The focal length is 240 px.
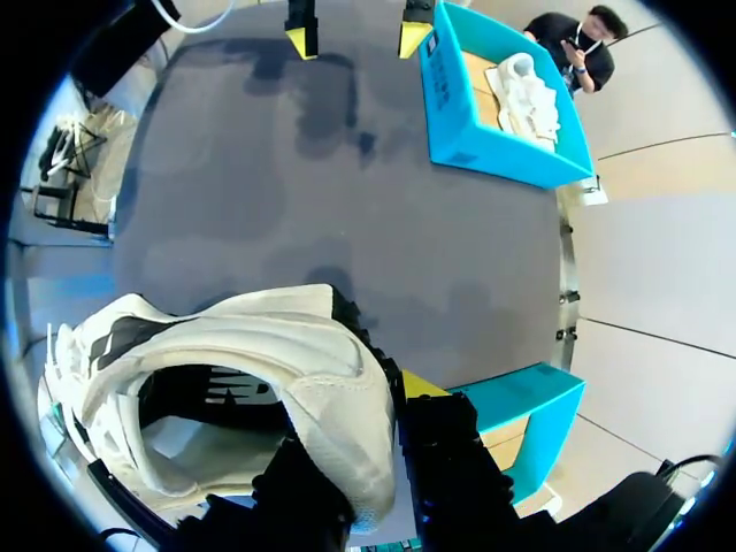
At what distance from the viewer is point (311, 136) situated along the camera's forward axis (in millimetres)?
326

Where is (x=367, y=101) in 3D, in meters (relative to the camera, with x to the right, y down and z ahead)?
(-0.029, -0.317, 0.338)

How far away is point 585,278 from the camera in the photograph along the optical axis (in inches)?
51.01

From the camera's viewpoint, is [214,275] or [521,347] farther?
[521,347]

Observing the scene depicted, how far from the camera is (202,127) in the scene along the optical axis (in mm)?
277

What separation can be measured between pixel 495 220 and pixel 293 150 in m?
0.369

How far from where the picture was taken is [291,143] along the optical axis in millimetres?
321

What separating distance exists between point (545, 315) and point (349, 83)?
624 millimetres

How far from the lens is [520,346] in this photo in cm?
44.3

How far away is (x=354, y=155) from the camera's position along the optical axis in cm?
34.4

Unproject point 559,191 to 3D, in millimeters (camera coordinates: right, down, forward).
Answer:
(1333, -693, 1392)

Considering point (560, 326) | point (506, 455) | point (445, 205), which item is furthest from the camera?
point (560, 326)

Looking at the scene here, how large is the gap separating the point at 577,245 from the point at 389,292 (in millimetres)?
1705

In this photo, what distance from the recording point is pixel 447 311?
0.398 metres

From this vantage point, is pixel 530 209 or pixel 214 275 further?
pixel 530 209

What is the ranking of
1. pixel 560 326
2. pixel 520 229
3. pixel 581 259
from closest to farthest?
pixel 520 229
pixel 581 259
pixel 560 326

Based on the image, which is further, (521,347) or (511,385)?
(521,347)

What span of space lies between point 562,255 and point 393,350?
1.709 metres

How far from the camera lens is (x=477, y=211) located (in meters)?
0.396

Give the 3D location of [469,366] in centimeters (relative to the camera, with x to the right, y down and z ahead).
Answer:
(16.1, 15.8, 41.8)

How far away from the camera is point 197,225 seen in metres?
0.298

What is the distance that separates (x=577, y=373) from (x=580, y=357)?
144mm

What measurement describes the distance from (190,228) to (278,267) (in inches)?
7.03
